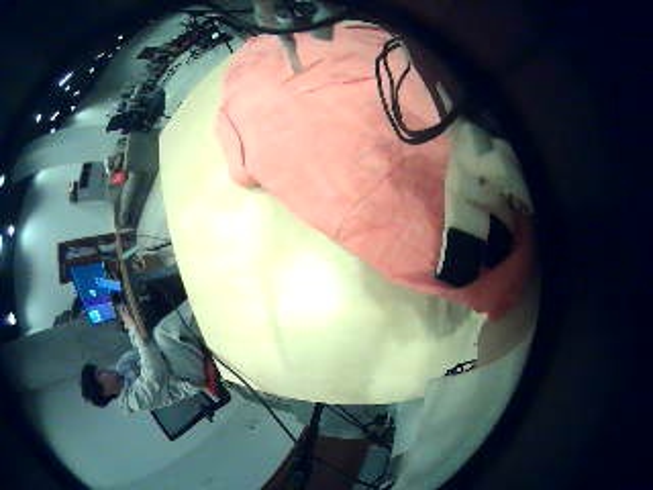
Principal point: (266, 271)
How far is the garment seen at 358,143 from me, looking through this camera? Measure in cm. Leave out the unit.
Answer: 9.7
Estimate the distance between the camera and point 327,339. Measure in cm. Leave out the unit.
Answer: 16.7
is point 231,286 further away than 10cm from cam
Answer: Yes
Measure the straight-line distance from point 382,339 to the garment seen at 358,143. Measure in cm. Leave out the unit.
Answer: 19.6
